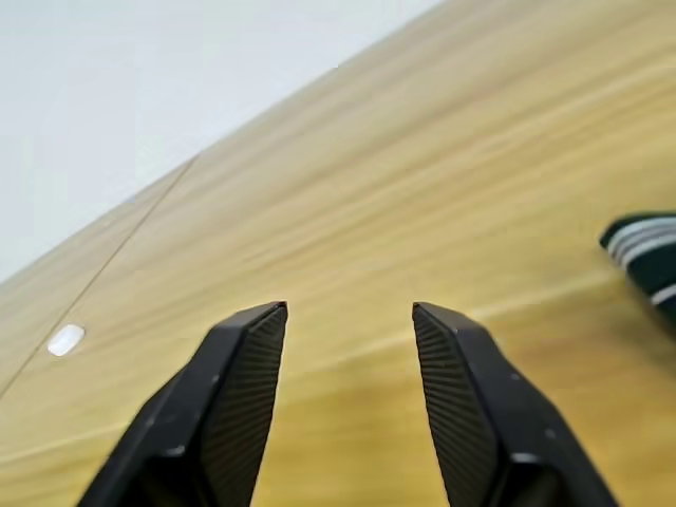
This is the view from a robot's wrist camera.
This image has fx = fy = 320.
Query: From the camera's viewpoint, is the spot at x=259, y=331 closer in than the spot at x=23, y=131? Return JSON.
Result: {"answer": true}
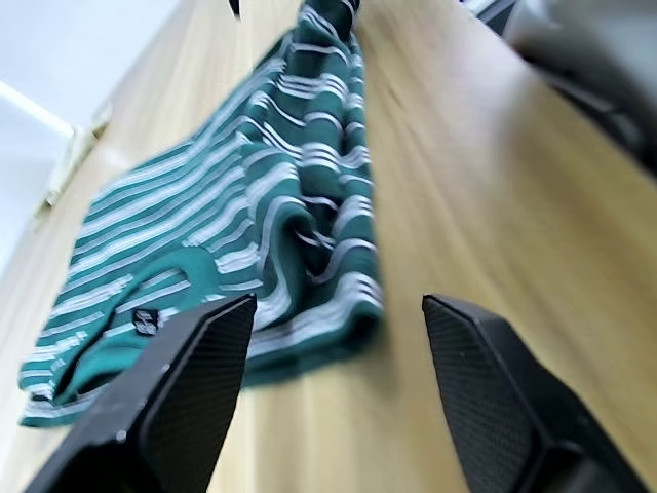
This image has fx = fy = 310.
Query: From the camera's viewpoint, is the spot at x=499, y=336 closer in than the spot at x=148, y=166? Return JSON.
Result: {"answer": true}
